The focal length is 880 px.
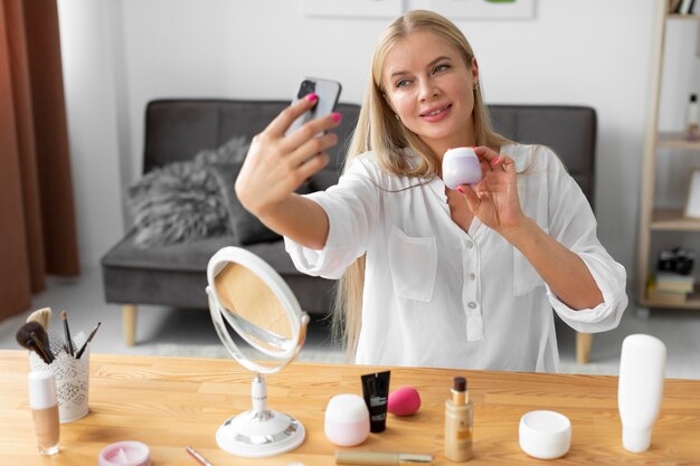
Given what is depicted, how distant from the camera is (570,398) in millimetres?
1437

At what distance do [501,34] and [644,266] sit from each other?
119 centimetres

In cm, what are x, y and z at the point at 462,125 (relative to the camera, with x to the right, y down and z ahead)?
(22, -21, 172)

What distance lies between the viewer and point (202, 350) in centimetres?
340

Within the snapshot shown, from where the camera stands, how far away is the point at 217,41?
4.10 metres

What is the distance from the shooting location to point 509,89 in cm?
396

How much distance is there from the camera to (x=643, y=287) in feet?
12.3

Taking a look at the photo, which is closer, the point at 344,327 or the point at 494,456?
the point at 494,456

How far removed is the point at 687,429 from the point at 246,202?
76 centimetres

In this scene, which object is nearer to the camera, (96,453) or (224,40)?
(96,453)

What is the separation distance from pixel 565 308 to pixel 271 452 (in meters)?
0.58

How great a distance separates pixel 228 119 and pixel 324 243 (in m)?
2.50

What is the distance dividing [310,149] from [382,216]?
0.54 m

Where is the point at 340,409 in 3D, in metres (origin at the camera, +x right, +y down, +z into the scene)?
(-0.01, 0.26, 1.29)

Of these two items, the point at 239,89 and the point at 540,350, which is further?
the point at 239,89

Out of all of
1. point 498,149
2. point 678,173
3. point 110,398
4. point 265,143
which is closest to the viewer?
point 265,143

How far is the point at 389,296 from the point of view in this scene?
172 cm

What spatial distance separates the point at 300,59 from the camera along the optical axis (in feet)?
13.3

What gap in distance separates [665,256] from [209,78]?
223 cm

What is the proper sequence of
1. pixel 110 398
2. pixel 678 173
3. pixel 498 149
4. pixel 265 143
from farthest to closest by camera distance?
pixel 678 173 → pixel 498 149 → pixel 110 398 → pixel 265 143

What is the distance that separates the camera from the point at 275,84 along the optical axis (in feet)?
13.5

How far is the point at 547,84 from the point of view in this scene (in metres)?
3.95

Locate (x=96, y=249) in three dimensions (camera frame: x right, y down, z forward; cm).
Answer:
(-126, 8, 437)
